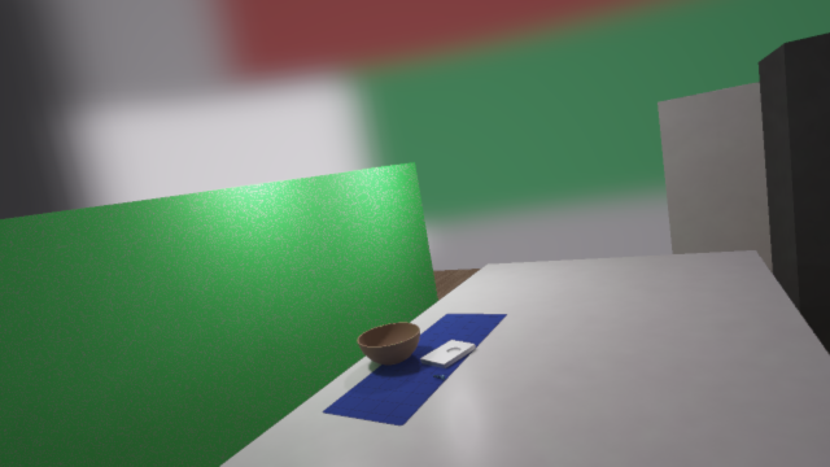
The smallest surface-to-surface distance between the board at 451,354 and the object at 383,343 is 2.7 cm.
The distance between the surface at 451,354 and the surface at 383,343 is 20.8 cm.
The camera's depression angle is 8 degrees.
